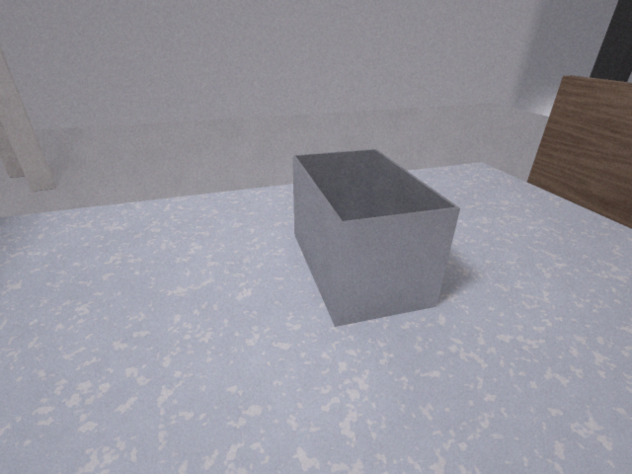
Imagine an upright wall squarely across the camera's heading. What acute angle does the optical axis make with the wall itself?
about 59°

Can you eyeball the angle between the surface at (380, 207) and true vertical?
about 0°

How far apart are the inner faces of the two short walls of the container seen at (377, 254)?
about 149 mm

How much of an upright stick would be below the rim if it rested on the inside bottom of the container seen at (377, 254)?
about 95 mm

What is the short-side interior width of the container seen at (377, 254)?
about 90 mm

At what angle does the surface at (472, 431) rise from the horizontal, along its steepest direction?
about 0°

